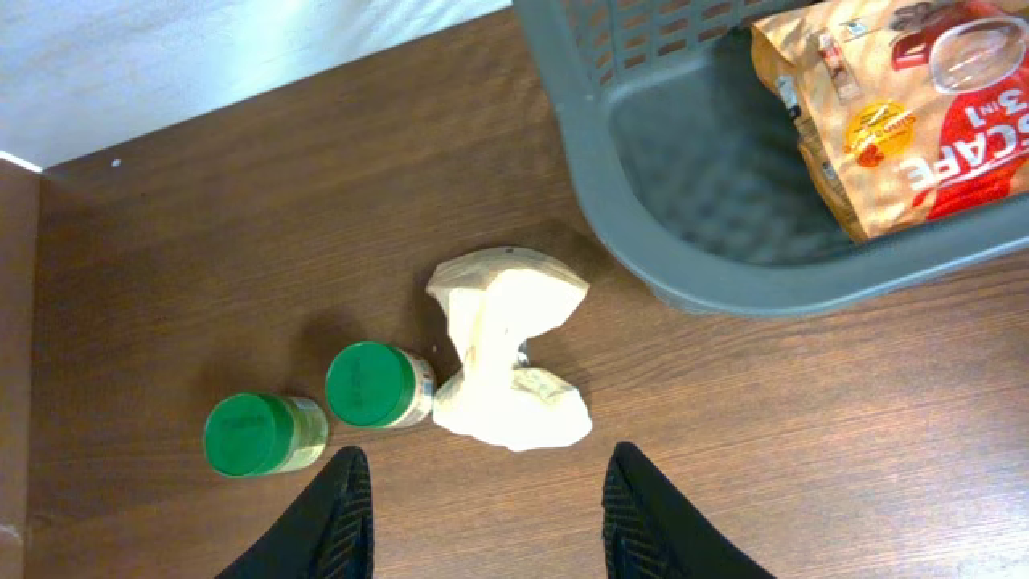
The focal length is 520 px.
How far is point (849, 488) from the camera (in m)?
0.394
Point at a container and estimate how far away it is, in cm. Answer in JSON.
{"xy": [266, 431], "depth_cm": 40.7}
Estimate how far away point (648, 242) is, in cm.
18.8
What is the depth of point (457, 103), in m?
0.544
